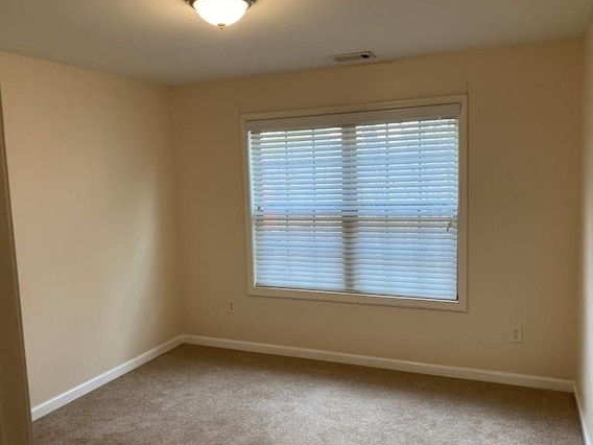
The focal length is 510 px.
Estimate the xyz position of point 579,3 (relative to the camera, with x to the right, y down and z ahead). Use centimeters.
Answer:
(139, -107, 251)

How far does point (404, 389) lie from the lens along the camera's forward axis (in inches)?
140

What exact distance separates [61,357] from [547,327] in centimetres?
333

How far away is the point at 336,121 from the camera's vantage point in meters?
3.92

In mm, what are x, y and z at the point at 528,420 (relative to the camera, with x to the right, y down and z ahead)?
(1397, 1190, 3041)

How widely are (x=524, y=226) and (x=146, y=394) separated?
2865mm

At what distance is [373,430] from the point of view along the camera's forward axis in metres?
2.99

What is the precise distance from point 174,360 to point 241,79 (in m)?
2.40

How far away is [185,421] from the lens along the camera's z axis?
3188 mm

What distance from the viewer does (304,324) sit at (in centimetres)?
422

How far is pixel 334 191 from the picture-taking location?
13.2 feet

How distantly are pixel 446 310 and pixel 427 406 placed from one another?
0.74m

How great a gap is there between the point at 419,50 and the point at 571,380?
243 cm

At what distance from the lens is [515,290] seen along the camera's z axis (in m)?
3.49

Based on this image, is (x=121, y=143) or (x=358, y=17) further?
(x=121, y=143)

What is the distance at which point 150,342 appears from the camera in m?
4.35

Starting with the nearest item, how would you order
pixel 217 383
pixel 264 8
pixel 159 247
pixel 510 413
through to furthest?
pixel 264 8, pixel 510 413, pixel 217 383, pixel 159 247

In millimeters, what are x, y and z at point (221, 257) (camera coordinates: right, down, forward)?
(-655, 308, 4489)

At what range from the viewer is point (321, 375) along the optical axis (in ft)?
12.6

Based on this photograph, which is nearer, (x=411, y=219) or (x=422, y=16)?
(x=422, y=16)

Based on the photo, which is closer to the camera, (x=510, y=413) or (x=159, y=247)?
(x=510, y=413)

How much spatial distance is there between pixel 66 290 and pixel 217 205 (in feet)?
4.66

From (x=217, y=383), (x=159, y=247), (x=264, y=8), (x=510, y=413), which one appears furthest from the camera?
(x=159, y=247)
